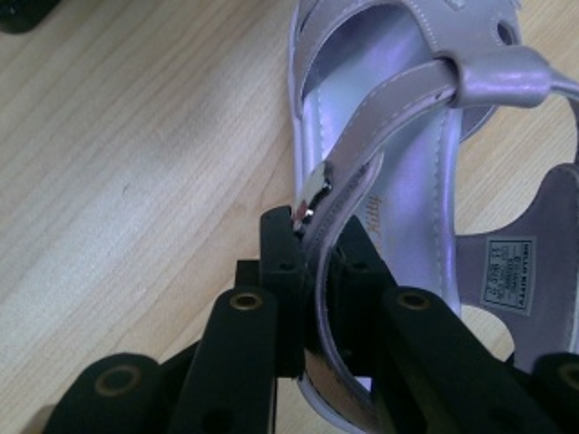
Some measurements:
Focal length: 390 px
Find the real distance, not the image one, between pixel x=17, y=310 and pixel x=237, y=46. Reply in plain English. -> 15.0 centimeters
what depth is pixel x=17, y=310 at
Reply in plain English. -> About 16.0 centimeters from the camera.
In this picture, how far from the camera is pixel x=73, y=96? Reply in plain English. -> Depth: 16.4 centimeters.
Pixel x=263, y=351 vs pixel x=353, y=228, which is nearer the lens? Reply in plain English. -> Pixel x=263, y=351 is in front.
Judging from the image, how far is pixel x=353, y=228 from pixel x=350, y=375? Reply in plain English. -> 3.5 centimeters
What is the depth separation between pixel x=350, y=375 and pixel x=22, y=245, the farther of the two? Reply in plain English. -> I'd say 7.6 centimeters.
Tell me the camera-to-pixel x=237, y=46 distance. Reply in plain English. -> 17.3 centimeters or so.
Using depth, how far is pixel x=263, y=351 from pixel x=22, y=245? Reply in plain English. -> About 15.0 centimeters.
